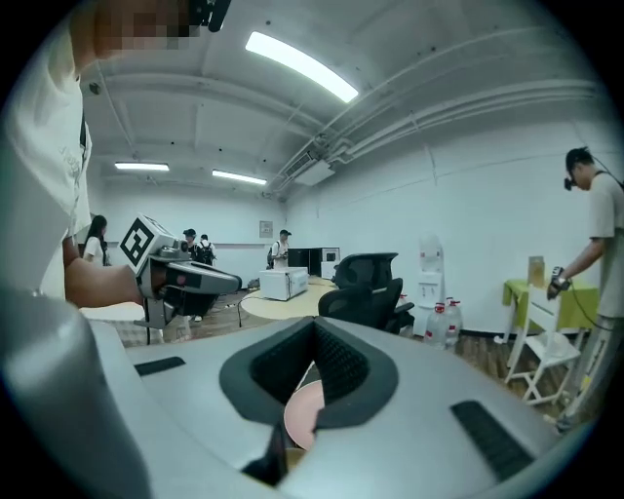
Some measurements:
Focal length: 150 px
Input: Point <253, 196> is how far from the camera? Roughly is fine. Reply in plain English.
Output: Point <253, 196> appears at a camera distance of 4.5 m.
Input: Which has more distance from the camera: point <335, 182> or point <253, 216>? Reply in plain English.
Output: Between point <253, 216> and point <335, 182>, the one lying at greater depth is point <253, 216>.
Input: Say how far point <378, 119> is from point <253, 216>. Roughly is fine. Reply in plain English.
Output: Between point <378, 119> and point <253, 216>, the distance is 4.2 m.
